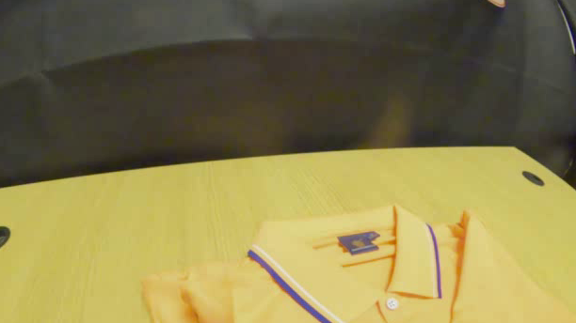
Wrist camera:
How far back from the lens is pixel (x=14, y=195)?
289 millimeters
Work out how far the wooden table @ (x=43, y=293) is from the camera's viewpoint.
156 millimeters
Pixel (x=413, y=318) is how far from the camera?
169 millimeters
Distance from camera: which is greater, pixel (x=152, y=52) or pixel (x=52, y=272)?
pixel (x=152, y=52)
Range to pixel (x=468, y=105)?
521 millimeters
Depth reading at pixel (x=41, y=86)?
316 millimeters
Depth of pixel (x=465, y=187) from the viewer?
380 millimeters
Give me the direct distance from pixel (x=152, y=52) to the wooden table @ (x=43, y=293).
347 millimeters
